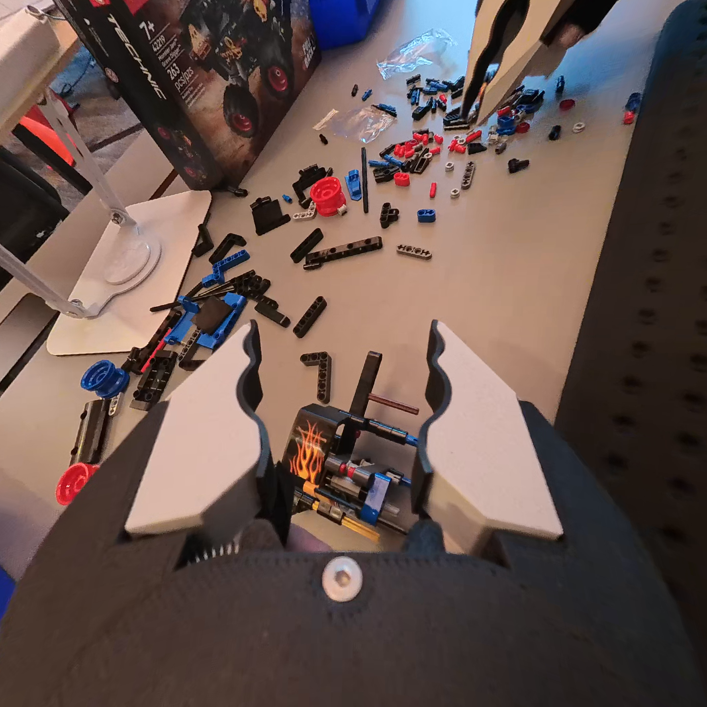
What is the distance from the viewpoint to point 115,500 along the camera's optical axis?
6.3cm

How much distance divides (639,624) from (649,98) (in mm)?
365

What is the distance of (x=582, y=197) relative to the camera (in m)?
0.248

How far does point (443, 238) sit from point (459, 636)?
10.56 inches

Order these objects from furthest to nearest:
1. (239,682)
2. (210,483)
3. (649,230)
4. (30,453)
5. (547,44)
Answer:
(30,453) → (547,44) → (649,230) → (210,483) → (239,682)

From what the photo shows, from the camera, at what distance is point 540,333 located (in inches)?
8.39

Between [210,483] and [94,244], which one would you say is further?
[94,244]

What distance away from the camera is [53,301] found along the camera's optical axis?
1.017ft

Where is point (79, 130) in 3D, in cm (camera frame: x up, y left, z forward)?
(193.2, 238.4, 273.1)

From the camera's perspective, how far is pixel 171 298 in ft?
1.071

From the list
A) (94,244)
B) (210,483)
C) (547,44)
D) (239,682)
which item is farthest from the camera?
(94,244)

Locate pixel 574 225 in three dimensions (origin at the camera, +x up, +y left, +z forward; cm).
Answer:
(9.3, -16.1, 24.0)

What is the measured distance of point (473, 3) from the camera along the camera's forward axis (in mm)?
407

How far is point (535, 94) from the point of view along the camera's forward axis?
0.987ft

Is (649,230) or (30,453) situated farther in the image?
(30,453)

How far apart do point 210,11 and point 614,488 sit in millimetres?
483

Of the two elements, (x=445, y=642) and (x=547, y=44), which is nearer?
(x=445, y=642)

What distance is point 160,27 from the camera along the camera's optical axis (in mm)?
265

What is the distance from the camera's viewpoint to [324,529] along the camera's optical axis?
0.197 metres

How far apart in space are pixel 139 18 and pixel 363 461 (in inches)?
14.83

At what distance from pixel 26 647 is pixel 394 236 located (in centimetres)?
29.2

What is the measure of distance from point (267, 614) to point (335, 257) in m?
0.272

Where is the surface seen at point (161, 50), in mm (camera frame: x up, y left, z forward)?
(258, 164, 271)
